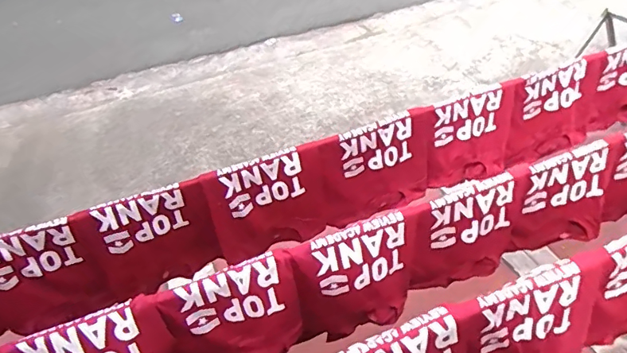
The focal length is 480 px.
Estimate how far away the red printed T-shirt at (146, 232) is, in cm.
138.1
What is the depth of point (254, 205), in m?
1.453
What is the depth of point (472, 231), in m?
1.244
